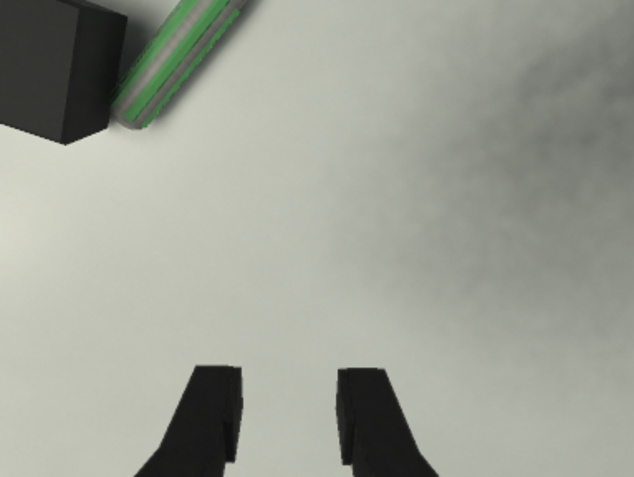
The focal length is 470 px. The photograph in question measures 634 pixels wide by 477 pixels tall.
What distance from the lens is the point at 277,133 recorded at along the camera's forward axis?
22.5 cm

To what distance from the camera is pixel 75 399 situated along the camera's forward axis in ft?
0.895

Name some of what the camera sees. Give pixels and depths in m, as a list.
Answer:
- screwdriver (191, 28): 0.189 m
- cube (22, 52): 0.161 m

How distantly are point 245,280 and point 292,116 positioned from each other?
0.089 metres

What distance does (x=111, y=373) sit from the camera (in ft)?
0.877

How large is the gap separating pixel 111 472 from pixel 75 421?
1.90 inches

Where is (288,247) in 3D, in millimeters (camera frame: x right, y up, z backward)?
(-16, -6, -246)

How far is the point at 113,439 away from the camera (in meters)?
0.286

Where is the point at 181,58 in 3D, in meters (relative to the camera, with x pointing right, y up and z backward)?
(-0.056, 0.073, -0.193)

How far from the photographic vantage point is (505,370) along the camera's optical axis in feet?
0.925

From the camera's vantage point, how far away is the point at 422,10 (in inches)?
8.30

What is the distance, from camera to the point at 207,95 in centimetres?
21.6

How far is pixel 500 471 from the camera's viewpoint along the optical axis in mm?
312
